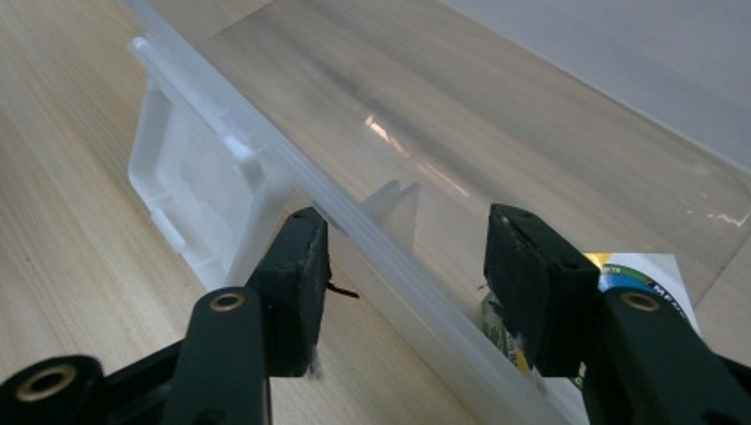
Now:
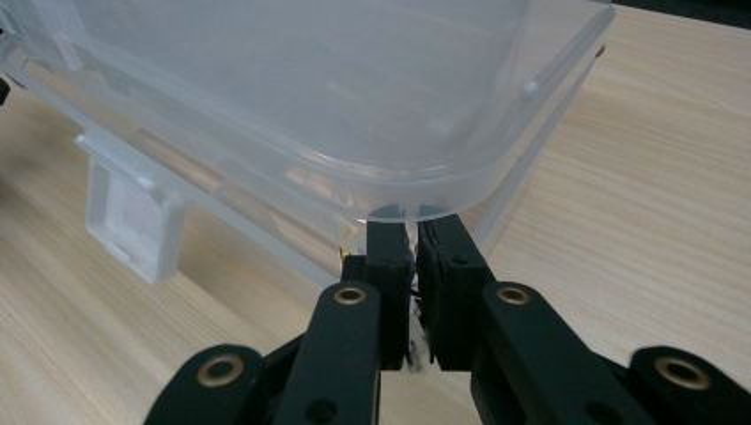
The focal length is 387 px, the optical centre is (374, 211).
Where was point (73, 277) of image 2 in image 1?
[107, 223]
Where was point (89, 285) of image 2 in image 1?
[125, 240]
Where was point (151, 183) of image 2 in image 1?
[247, 151]
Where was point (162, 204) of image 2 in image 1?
[256, 186]
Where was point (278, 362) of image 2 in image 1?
on the gripper
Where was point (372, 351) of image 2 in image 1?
on the gripper
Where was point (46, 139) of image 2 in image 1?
[97, 30]
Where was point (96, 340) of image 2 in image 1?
[126, 320]
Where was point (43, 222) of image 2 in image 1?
[80, 140]
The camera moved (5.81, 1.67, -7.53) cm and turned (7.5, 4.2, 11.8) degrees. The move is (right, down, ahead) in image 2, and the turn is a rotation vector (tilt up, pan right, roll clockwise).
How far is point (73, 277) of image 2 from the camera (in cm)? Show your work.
Same point in image 1: (107, 223)
Lens distortion: small
Without the rotation = (107, 223) rotated by (-7.5, -4.2, -11.8) degrees = (70, 338)
Shift in y = 338 - 277 = 61 px
Pixels from centre = 338 - 211 = 127 px
Depth = (focal length * move down - pixels from centre * move ahead) / shift = (387 * 1.67 - 127 * (-7.53)) / 61 = (646.29 - (-956.31)) / 61 = 1602.6 / 61 = 26.3 cm
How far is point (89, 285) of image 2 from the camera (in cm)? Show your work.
Same point in image 1: (125, 240)
Lens distortion: small
Without the rotation = (125, 240) rotated by (-7.5, -4.2, -11.8) degrees = (93, 352)
Shift in y = 352 - 285 = 67 px
Pixels from centre = 352 - 211 = 141 px
Depth = (focal length * move down - pixels from centre * move ahead) / shift = (387 * 1.67 - 141 * (-7.53)) / 67 = (646.29 - (-1061.73)) / 67 = 1708.02 / 67 = 25.5 cm
